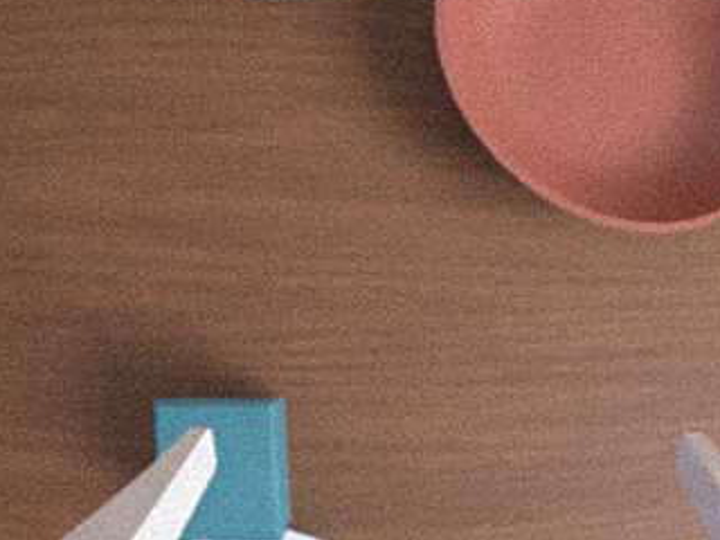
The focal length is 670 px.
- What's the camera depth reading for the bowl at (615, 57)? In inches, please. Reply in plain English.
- The photo places the bowl at (615, 57) at a depth of 9.1 inches.
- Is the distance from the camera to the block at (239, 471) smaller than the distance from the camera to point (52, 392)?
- Yes
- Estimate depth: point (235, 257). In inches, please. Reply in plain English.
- In camera coordinates, point (235, 257) has a depth of 8.6 inches.
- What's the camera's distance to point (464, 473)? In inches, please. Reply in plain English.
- Along the camera's viewing axis, point (464, 473) is 8.3 inches out.
